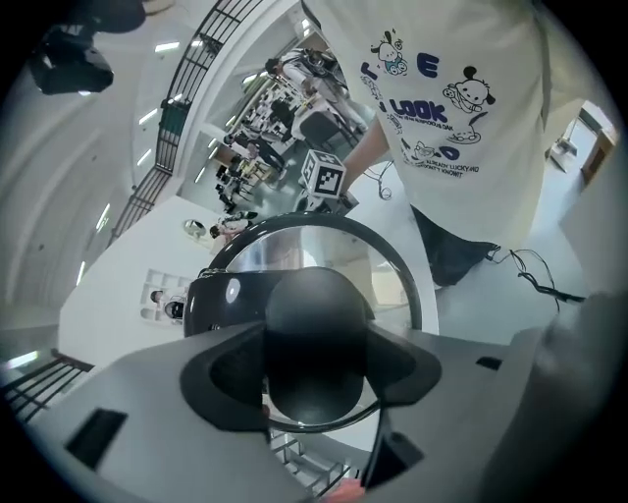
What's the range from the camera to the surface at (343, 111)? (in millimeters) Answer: 1626 mm
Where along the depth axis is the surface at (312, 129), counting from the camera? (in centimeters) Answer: 152.0 cm
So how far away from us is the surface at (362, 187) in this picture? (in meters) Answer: 0.611 m
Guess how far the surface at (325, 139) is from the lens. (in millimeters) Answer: 1569 mm
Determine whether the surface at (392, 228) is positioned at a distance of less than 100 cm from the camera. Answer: Yep
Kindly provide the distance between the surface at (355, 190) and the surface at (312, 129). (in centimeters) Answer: 148.6 cm
